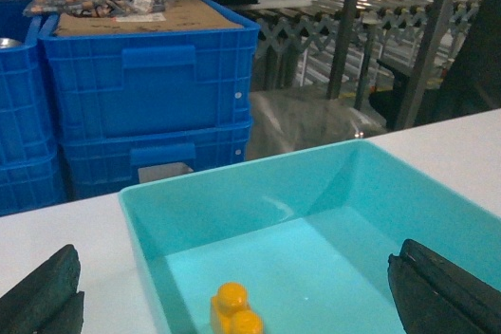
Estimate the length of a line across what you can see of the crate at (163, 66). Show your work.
True span ≈ 29.7 cm
Opposite edges: (53, 78), (252, 57)
Span in pixels = √((252 − 53)² + (78 − 57)²) = 200 px
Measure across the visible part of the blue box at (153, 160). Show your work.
True span ≈ 29.1 cm
Opposite edges: (70, 171), (244, 149)
Span in pixels = √((244 − 70)² + (171 − 149)²) = 175 px
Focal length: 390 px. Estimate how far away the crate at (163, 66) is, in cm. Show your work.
Depth = focal length × true span / span in pixels = 390 × 29.7 / 200 = 57.9 cm
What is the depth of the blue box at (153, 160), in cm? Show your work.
Depth = focal length × true span / span in pixels = 390 × 29.1 / 175 = 64.9 cm
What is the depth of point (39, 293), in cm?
7.9
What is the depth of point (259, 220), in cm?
47.7
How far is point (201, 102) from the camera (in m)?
0.613
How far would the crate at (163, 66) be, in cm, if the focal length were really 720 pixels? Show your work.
Depth = focal length × true span / span in pixels = 720 × 29.7 / 200 = 106.9 cm
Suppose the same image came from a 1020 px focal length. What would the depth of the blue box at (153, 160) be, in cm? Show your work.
Depth = focal length × true span / span in pixels = 1020 × 29.1 / 175 = 169.6 cm
